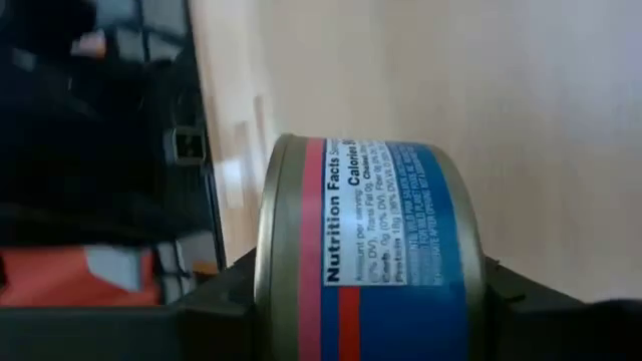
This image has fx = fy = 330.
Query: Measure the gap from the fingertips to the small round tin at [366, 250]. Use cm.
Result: roughly 4.5 centimeters
